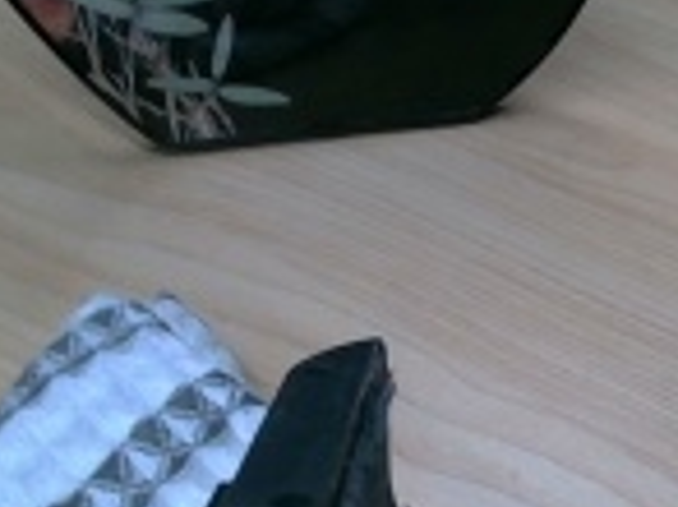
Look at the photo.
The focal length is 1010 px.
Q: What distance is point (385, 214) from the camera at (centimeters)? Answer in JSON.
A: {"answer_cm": 30}
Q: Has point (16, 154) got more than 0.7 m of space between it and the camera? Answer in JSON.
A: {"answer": false}
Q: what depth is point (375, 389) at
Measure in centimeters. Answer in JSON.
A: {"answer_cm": 10}
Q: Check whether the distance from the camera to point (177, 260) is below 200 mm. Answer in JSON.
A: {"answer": false}
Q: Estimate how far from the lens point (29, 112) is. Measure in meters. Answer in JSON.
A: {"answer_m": 0.35}
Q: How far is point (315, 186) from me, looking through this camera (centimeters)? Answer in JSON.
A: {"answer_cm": 31}
